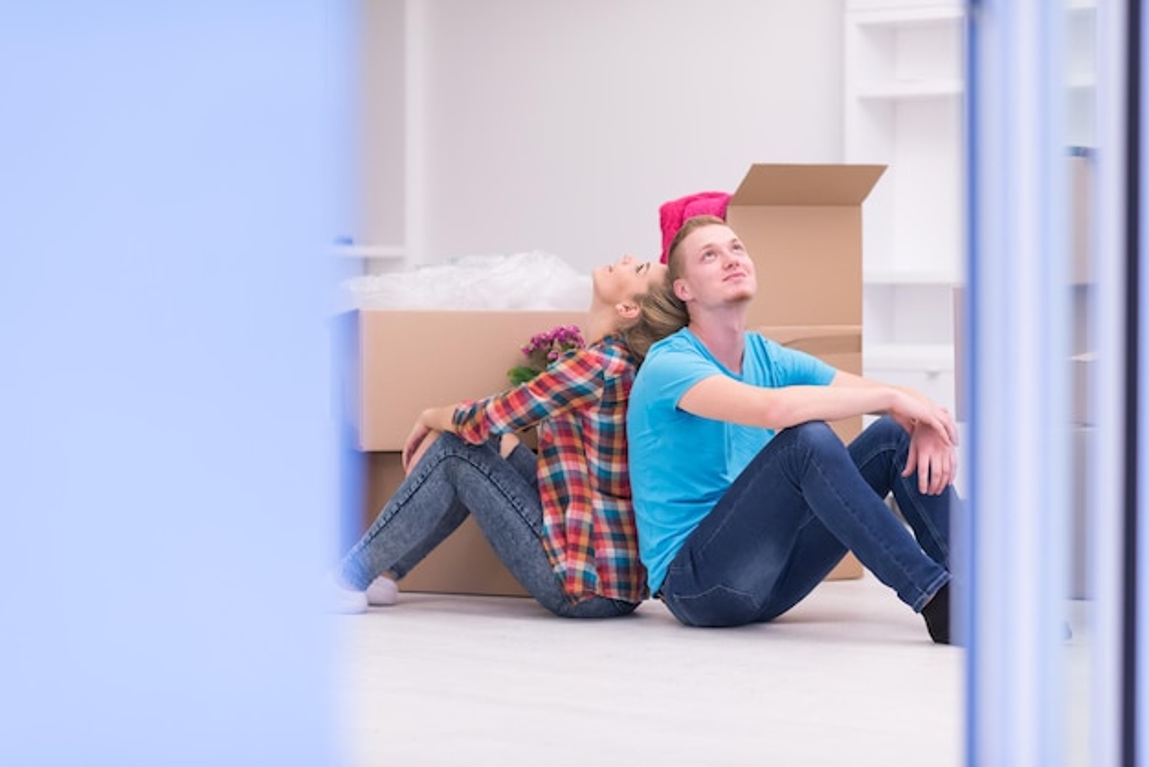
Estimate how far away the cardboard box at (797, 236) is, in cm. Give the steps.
Opposite edges: (809, 163), (809, 327)
Actual size: about 29.5 cm
Apparent size = 327 - 163 = 164 px
Focal length: about 3300 px
Distance = focal length * actual size / apparent size = 3300 * 29.5 / 164 = 593.6 cm
